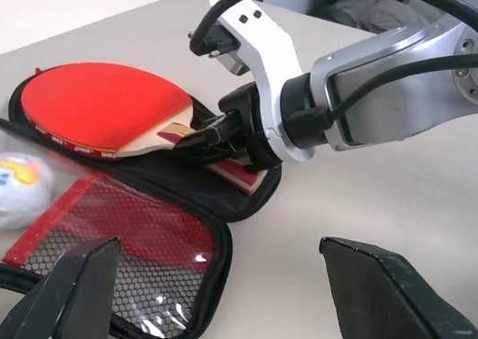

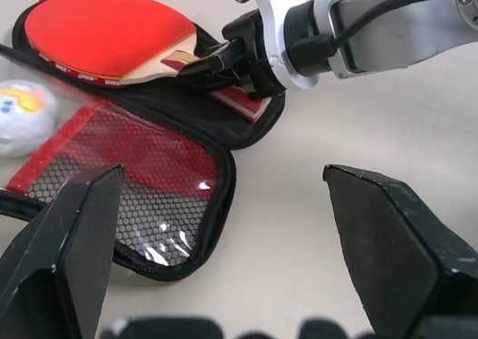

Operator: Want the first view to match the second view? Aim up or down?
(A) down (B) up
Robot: A
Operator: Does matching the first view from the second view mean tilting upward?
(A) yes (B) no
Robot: A
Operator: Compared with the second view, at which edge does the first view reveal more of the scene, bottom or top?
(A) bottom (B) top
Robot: B
